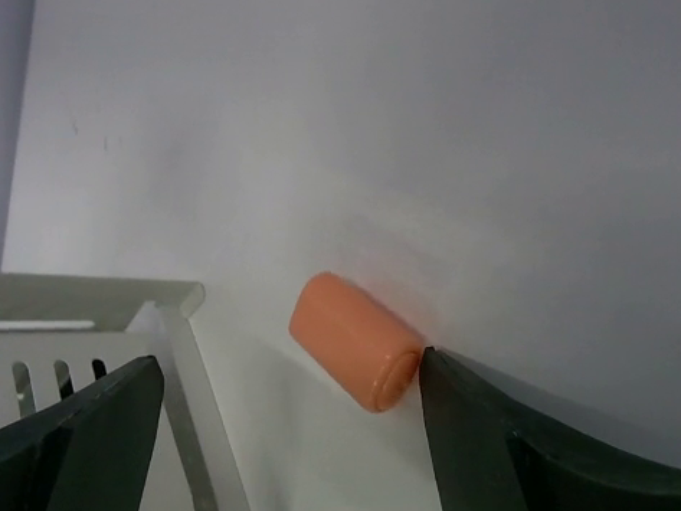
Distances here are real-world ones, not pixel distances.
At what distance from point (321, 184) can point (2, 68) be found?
0.396 meters

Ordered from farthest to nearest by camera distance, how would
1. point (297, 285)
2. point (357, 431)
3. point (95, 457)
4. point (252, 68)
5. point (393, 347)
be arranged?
point (252, 68) → point (297, 285) → point (357, 431) → point (393, 347) → point (95, 457)

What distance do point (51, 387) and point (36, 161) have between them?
0.280 meters

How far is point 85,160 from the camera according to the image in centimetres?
33.3

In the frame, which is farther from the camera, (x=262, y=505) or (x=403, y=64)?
(x=262, y=505)

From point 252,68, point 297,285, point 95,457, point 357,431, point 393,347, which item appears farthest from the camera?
point 252,68

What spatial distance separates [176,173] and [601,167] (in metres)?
0.183

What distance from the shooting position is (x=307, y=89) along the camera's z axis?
0.194 metres

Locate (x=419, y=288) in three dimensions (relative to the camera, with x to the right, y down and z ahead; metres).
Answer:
(0.021, 0.009, 0.154)

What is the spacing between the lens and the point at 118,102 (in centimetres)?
30.5

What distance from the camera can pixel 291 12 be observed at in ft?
0.668

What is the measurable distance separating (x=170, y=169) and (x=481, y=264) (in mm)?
167

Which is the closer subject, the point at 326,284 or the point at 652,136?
the point at 652,136

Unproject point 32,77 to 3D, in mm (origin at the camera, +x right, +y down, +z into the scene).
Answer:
(-233, -135, 424)

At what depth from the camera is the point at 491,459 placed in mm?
93

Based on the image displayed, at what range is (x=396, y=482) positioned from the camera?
0.500ft

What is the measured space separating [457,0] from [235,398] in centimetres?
14.9

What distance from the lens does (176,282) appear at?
0.739 feet

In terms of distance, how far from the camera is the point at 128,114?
11.59 inches

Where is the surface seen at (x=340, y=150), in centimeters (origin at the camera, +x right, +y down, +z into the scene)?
(0.0, -3.2, 18.0)

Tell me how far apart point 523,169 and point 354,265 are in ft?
0.186

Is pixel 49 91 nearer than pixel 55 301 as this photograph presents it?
No

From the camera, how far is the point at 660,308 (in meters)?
0.113
